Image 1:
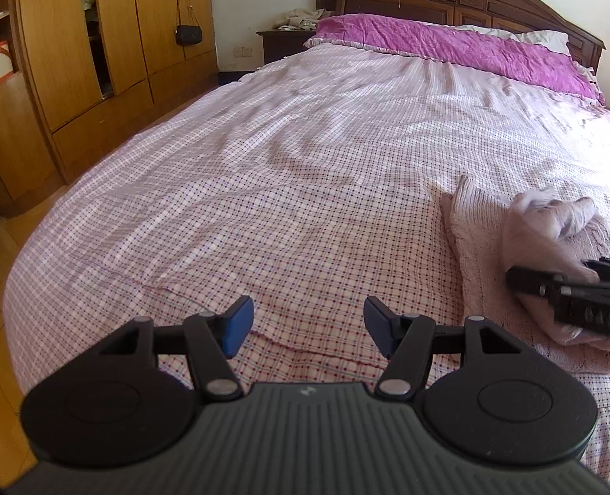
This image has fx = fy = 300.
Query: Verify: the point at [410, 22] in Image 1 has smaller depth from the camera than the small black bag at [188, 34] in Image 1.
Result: Yes.
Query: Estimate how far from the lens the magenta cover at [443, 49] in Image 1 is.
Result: 40.5in.
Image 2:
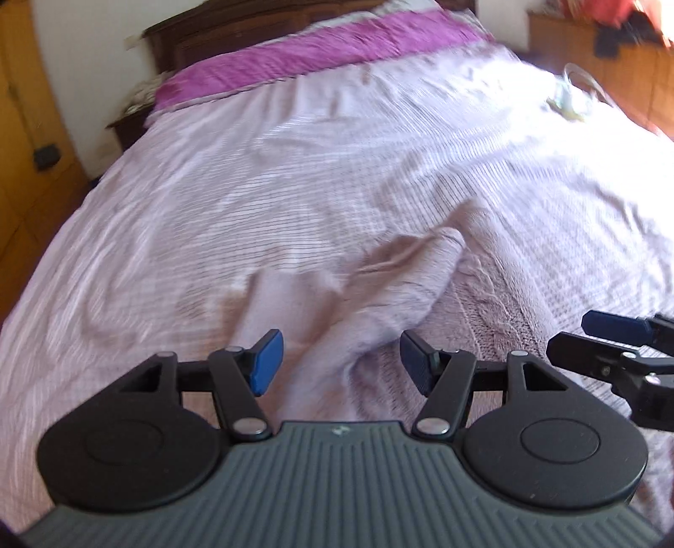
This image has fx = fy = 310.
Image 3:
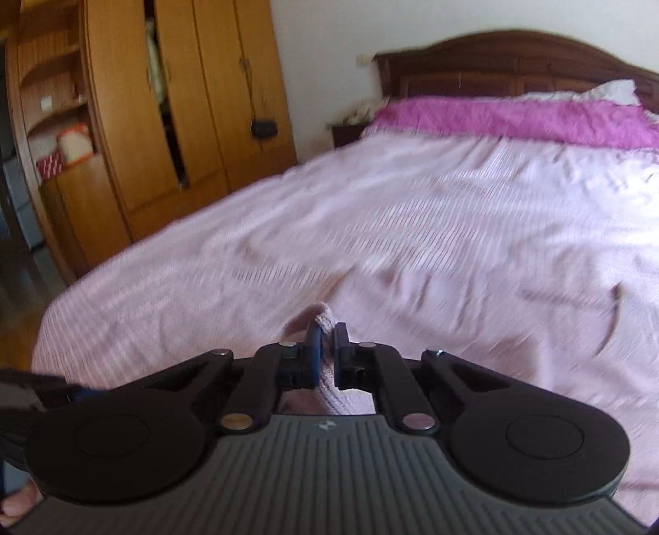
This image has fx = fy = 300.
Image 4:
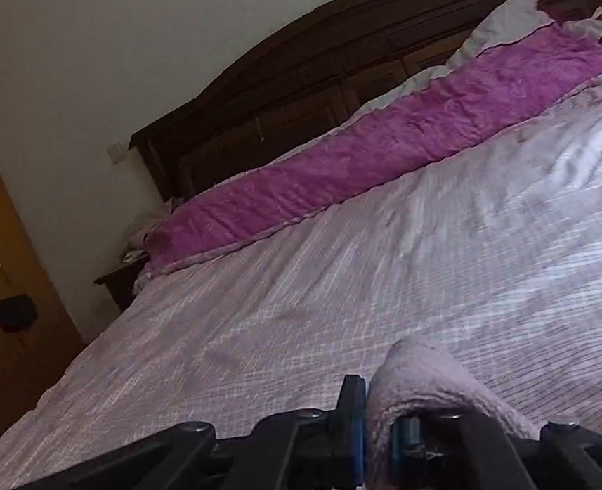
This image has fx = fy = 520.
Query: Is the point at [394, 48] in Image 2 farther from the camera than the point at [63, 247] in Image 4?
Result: No.
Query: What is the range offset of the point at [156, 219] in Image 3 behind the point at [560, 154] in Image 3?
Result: 36.0in.
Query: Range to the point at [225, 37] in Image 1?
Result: 76.4in.
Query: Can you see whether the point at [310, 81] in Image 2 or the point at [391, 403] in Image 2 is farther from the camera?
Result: The point at [310, 81] in Image 2.
